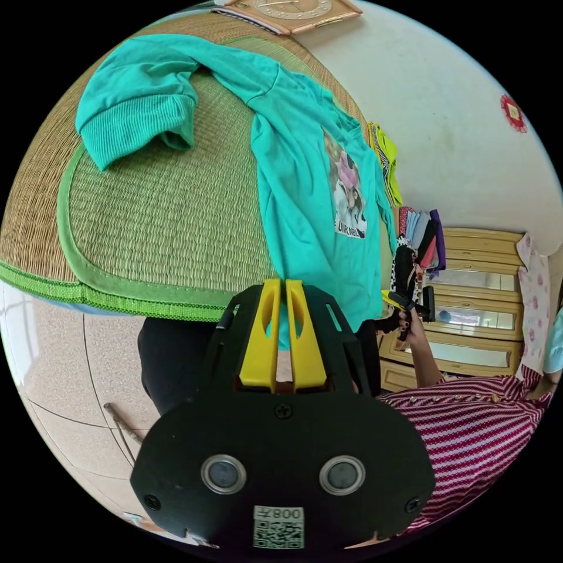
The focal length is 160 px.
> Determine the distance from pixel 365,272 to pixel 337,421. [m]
0.405 m
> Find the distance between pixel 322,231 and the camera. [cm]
24.1 cm
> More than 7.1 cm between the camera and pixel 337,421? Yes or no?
no
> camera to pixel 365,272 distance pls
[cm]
39.1 cm
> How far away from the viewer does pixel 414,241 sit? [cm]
93.7 cm
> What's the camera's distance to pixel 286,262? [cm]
18.2 cm
